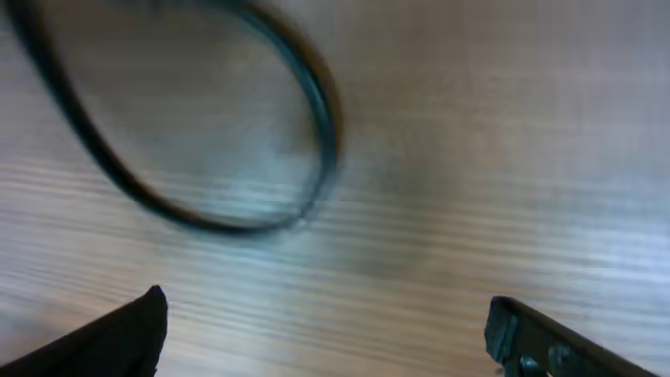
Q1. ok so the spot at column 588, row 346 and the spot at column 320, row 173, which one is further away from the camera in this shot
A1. The spot at column 320, row 173.

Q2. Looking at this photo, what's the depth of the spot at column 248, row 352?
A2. Around 18.8 cm.

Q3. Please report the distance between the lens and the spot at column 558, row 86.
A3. Around 8.9 cm.

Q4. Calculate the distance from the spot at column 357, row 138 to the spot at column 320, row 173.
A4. Around 1.9 cm.

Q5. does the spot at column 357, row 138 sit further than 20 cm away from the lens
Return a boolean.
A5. False

